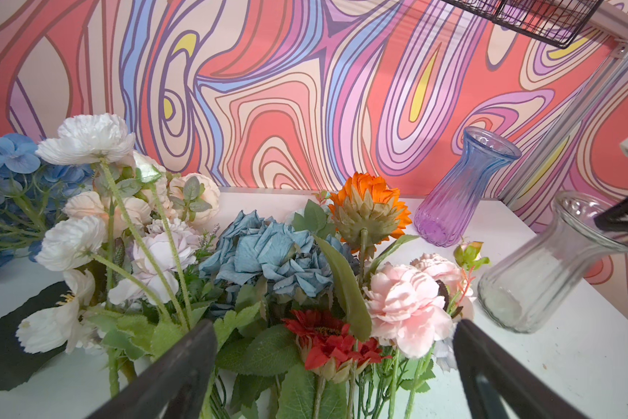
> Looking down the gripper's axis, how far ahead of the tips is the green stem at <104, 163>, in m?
0.145
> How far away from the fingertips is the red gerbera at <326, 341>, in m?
0.124
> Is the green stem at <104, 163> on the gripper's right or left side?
left
